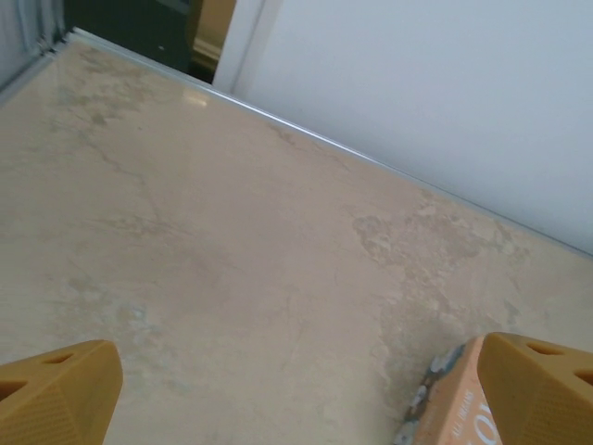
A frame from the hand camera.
> Quick one: the point at 350,23 nearer the lens than the point at 480,422? Yes or no?
no
> Estimate the camera's range to the point at 56,374. Round it. Use a full sentence.
From where the picture was taken, the point at 56,374 is about 3 inches away.
> Need depth of the point at 330,404 from the camera. Round it. Use a full sentence.
The depth at the point at 330,404 is 14 inches.
> The point at 304,38 further away than the point at 132,428? Yes or no?
yes
> Find the distance between the point at 353,176 and the camera. Round it. Use a full sentence.
Looking through the camera, the point at 353,176 is about 23 inches away.
